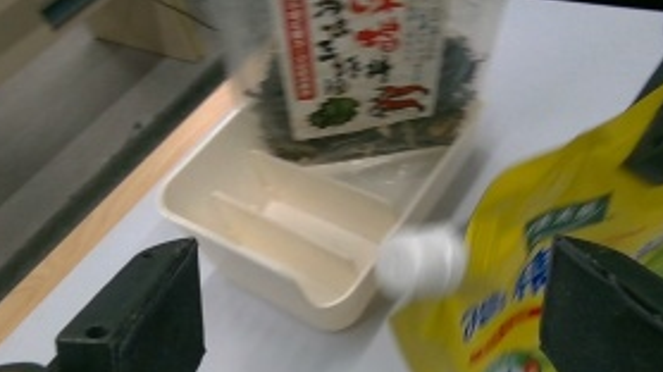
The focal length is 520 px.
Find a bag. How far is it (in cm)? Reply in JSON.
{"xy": [356, 56], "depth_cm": 31.6}
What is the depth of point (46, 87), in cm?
182.3
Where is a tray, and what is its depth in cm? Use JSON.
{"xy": [292, 234], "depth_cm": 34.1}
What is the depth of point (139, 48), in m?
1.85
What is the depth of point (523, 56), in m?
0.49
